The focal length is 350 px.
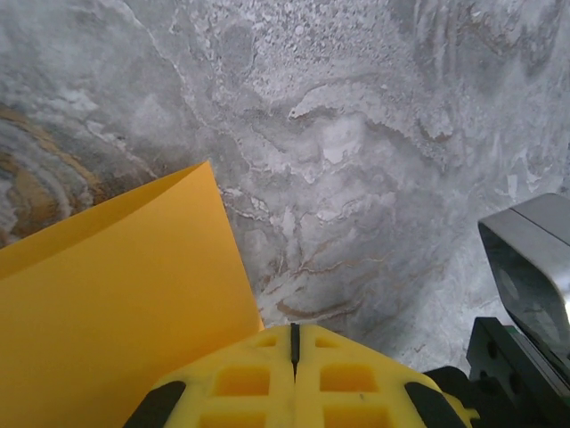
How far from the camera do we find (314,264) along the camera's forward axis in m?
0.12

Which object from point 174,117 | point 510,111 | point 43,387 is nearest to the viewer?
point 43,387

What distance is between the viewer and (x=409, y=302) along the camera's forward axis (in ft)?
0.61

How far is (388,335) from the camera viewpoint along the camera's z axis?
0.18m

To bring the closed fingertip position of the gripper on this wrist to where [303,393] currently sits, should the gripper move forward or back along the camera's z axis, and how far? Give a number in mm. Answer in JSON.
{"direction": "back", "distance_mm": 34}

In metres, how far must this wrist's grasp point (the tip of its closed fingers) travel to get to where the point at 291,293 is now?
0.03

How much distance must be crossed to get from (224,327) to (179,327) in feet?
0.04

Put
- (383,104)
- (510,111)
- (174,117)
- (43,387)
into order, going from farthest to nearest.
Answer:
1. (510,111)
2. (383,104)
3. (174,117)
4. (43,387)

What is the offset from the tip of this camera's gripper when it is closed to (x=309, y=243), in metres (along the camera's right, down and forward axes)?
(0.006, -0.025, 0.028)

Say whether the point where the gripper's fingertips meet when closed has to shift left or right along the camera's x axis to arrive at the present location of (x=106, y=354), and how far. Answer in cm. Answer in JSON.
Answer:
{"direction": "left", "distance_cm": 3.4}

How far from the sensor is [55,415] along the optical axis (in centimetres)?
5.9

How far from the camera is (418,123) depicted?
0.16 m

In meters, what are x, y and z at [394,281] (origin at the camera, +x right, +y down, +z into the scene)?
(0.052, 0.033, 0.171)

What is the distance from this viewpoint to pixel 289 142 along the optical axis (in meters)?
0.11

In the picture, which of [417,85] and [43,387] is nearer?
[43,387]

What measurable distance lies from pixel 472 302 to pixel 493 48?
17.9cm

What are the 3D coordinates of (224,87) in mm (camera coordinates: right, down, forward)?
(-16, -32, 87)

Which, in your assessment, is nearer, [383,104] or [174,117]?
[174,117]

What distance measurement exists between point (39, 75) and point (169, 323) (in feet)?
0.17

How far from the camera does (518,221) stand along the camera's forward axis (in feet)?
0.32

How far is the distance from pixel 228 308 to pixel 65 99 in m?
0.05

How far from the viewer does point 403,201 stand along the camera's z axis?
0.533 ft

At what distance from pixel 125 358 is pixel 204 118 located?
0.06 meters

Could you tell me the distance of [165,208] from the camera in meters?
0.07

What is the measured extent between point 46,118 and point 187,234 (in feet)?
0.11

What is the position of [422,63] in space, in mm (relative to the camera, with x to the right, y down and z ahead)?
(58, -66, 152)
